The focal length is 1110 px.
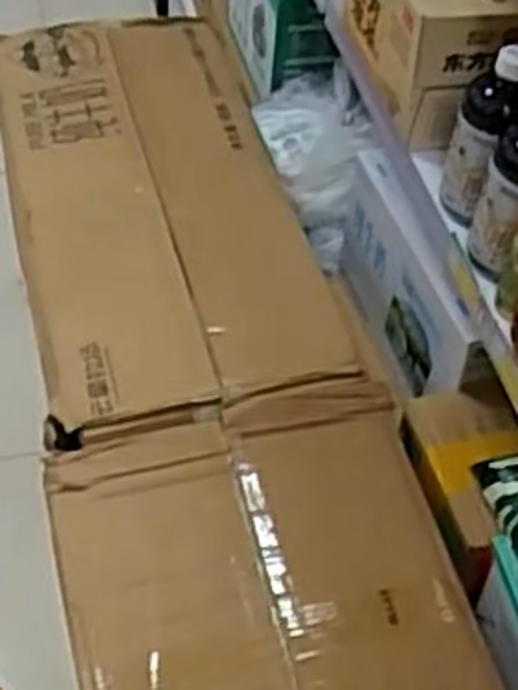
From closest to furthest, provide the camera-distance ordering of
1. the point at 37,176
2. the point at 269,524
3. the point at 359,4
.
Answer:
the point at 269,524
the point at 359,4
the point at 37,176

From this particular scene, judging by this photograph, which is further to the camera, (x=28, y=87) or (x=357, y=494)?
(x=28, y=87)

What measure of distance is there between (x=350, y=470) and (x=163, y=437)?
17.6cm

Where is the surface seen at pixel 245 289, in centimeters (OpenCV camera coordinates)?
(-1.4, -5.9, 116.8)

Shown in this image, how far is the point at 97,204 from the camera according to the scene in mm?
1260

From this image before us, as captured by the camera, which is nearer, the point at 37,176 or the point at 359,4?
the point at 359,4

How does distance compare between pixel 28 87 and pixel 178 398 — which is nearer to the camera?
pixel 178 398

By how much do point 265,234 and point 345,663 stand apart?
1.683 feet

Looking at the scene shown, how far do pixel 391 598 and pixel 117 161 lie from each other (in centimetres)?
63.6

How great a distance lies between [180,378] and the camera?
1079 millimetres

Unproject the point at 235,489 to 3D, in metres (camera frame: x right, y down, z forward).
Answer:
(-0.020, 0.128, 1.002)

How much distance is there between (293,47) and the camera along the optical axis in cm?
156.3

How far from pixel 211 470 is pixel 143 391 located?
0.11 m

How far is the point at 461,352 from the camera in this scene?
3.644 ft

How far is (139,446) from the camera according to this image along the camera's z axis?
1.04 m

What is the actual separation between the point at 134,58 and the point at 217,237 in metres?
0.39

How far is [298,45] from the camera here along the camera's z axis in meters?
1.55

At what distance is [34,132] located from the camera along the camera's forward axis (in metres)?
1.34

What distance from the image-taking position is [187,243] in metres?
1.21

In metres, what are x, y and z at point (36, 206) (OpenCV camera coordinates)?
(-0.263, -0.165, 1.319)

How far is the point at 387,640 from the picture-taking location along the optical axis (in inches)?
36.14

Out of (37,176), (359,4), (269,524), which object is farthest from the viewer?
(37,176)

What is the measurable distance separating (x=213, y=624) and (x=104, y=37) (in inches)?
33.10
